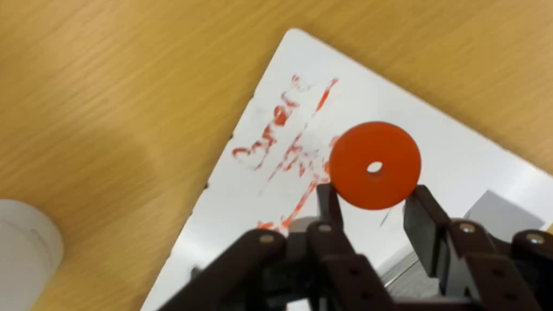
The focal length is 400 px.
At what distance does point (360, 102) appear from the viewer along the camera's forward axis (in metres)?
0.22

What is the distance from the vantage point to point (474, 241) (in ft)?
0.38

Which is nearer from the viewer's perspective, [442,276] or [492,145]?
[442,276]

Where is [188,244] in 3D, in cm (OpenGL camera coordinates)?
(-5.6, -5.7, -25.8)

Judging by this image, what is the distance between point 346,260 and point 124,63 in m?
0.17

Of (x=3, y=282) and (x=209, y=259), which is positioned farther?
(x=209, y=259)

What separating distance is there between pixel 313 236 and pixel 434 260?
0.05 meters

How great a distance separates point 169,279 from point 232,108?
126mm

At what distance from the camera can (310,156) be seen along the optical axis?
0.23 meters

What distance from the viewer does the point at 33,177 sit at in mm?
248

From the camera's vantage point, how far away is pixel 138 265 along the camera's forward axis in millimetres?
269

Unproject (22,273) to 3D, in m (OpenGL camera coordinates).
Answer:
(-0.137, -0.064, -0.223)

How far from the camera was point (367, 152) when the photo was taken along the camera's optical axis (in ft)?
0.52

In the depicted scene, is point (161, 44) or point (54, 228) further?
point (54, 228)

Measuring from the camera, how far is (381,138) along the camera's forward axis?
15.7 cm

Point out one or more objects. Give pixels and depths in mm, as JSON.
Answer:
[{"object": "orange block", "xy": [370, 140], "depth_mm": 158}]

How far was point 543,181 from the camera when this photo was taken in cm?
23.4

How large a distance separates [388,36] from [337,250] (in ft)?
0.46
